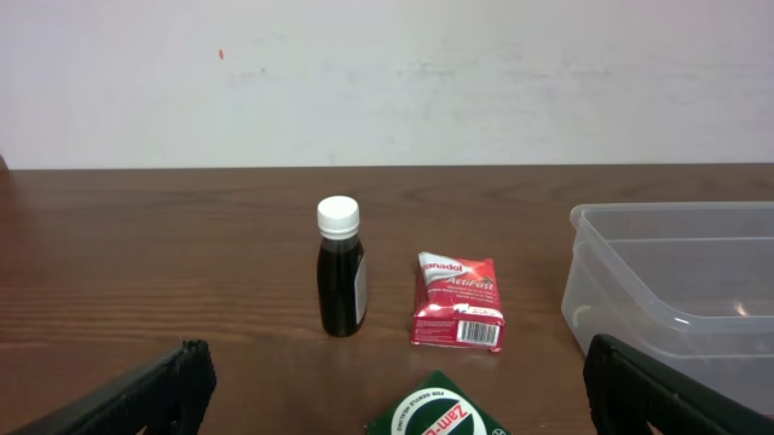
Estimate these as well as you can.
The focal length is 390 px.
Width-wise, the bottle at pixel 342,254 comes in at 3.7 centimetres.
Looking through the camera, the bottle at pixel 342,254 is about 28.3 centimetres away.
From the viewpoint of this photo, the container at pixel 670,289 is 33.7 centimetres away.
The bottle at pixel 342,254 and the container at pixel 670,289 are 28.4 centimetres apart.
